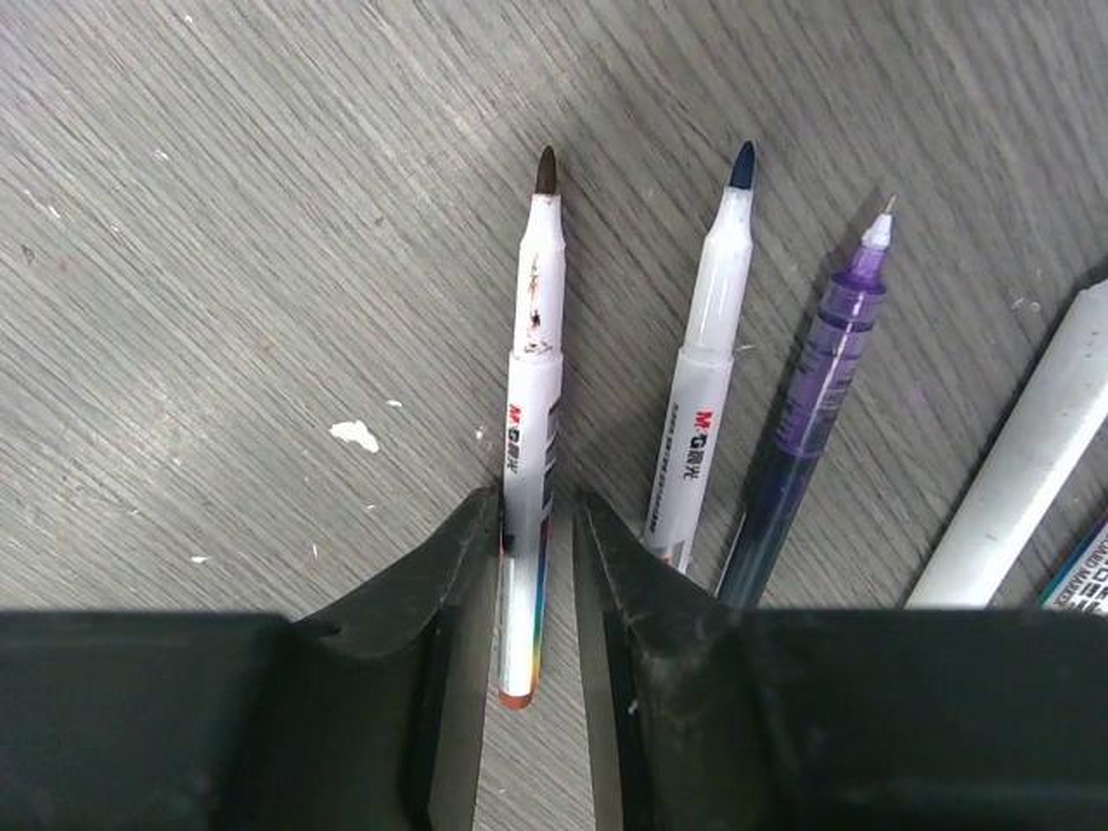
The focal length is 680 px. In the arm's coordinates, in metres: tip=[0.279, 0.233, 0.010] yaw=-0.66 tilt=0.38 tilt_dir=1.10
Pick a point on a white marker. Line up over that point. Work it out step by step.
White marker: at (705, 359)
Where the gripper would land: (534, 504)
Offset right in the image ~ 0.032 m
Offset up in the image ~ 0.039 m
Image right, in the arm's axes = (cos(yaw), sin(yaw)) = (cos(-0.66), sin(-0.66)) = (0.790, -0.613)
Image up, in the arm's axes = (-sin(yaw), cos(yaw)) = (0.613, 0.790)
Move = offset right * image right + offset up * image up = 0.032 * (0.790, -0.613) + 0.039 * (0.613, 0.790) = (0.049, 0.011) m
Target = tip + move = (0.279, 0.233) + (0.049, 0.011) = (0.328, 0.244) m
Distance to move = sqrt(0.049**2 + 0.011**2) = 0.050 m
Lined up to begin with (within 0.02 m)? 0.050 >= 0.02, so no
